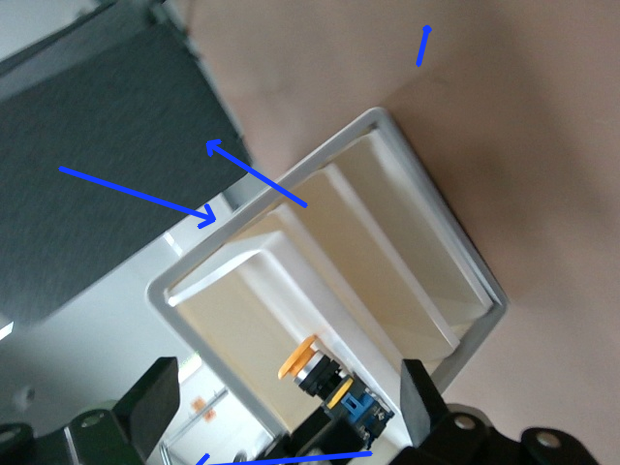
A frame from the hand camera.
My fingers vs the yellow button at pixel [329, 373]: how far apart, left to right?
0.022 meters right to line up with the yellow button at pixel [329, 373].
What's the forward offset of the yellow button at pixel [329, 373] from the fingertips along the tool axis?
Approximately 0.092 meters.
